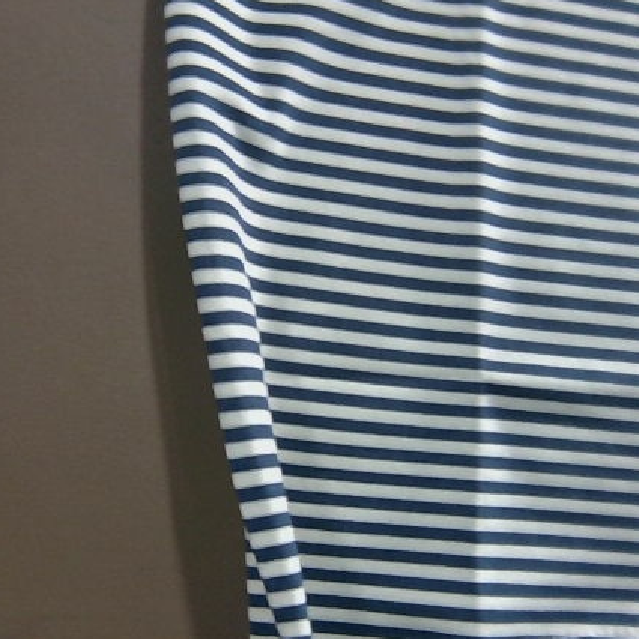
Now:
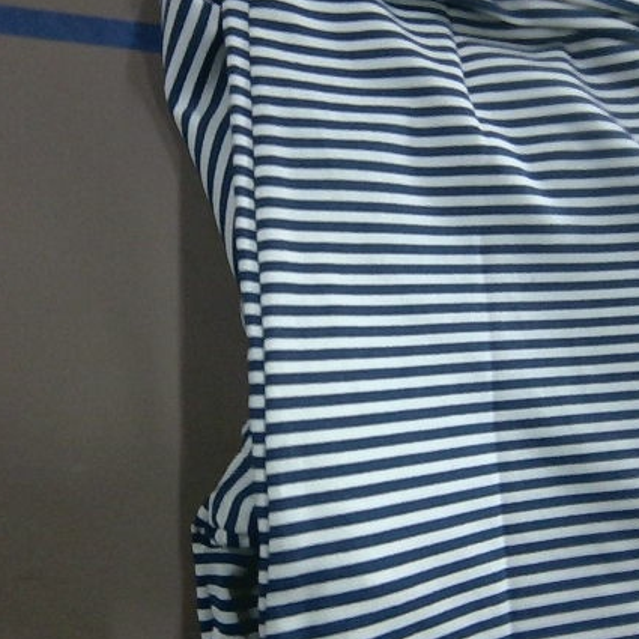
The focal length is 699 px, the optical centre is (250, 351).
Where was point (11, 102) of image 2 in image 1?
out of view
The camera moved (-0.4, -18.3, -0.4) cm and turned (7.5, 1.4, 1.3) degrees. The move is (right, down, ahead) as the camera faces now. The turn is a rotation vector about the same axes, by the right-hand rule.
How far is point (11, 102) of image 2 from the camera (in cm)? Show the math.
In image 1: out of view, so can't triangulate
Depth ~ 21.4 cm
